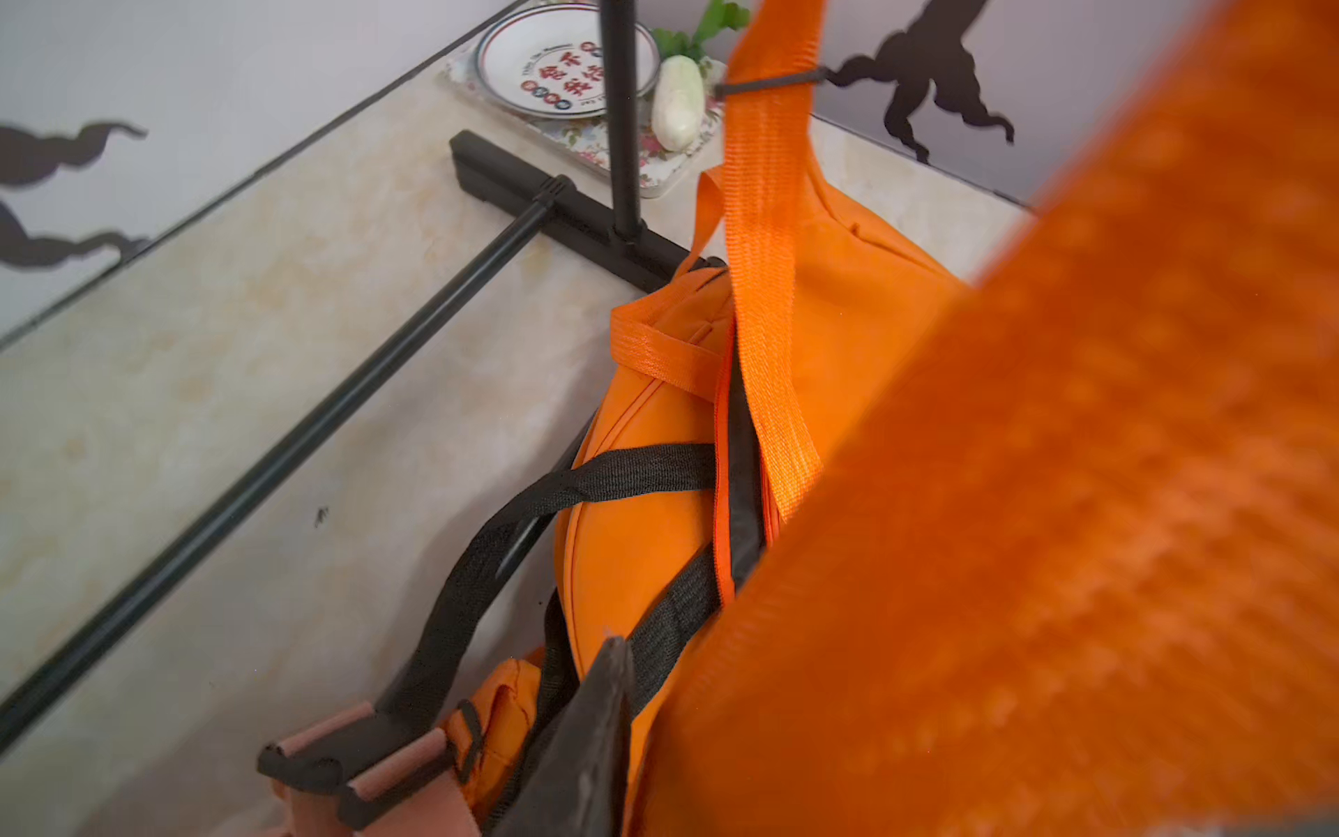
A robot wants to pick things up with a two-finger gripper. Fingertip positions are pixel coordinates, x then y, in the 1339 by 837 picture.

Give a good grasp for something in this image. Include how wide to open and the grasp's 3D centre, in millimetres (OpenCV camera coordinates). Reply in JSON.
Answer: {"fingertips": [[644, 119], [711, 125]], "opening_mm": 71, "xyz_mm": [4, -278, 497]}

